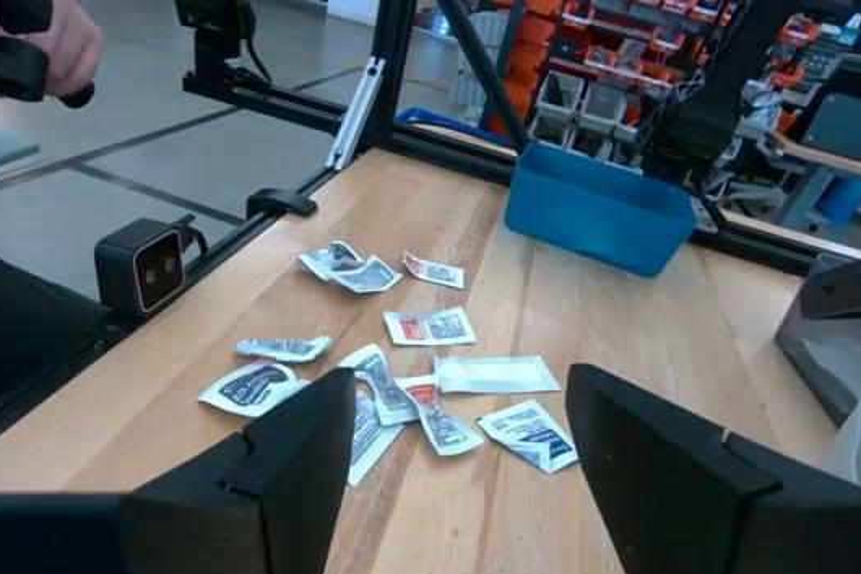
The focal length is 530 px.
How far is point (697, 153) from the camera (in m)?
0.598
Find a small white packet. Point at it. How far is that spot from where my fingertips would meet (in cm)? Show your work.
Where the fingertips would meet: pixel (462, 382), depth: about 10.9 cm
Small white packet: pixel (523, 428), depth: about 31.9 cm
Ahead = object depth - fingertip depth = 31.9 - 10.9 = 21.0 cm
Right of the fingertips: about 5.7 cm
Down from the fingertips: about 6.4 cm
Distance = sqrt(ahead^2 + right^2 + down^2) = sqrt(21.0^2 + 5.7^2 + 6.4^2) = 22.7 cm
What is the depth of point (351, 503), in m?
0.254
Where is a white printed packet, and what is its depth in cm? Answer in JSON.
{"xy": [441, 327], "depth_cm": 38.7}
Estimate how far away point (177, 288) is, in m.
0.346
